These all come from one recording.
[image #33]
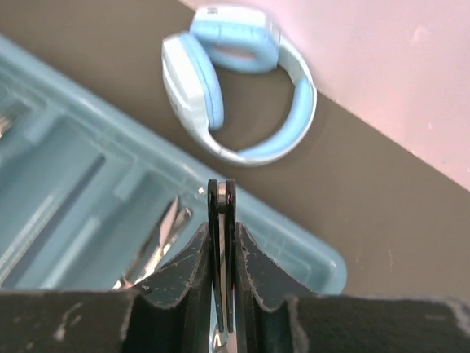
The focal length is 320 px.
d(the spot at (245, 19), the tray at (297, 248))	274 millimetres
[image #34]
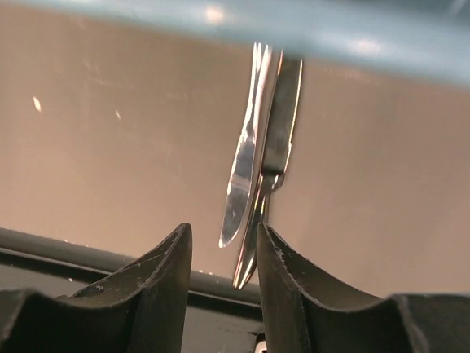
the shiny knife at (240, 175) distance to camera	238 millimetres
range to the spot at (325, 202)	240 millimetres
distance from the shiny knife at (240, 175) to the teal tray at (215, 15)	107 millimetres
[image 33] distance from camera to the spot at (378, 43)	364 millimetres
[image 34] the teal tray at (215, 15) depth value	200 millimetres
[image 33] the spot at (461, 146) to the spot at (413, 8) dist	213 millimetres
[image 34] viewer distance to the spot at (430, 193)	230 millimetres
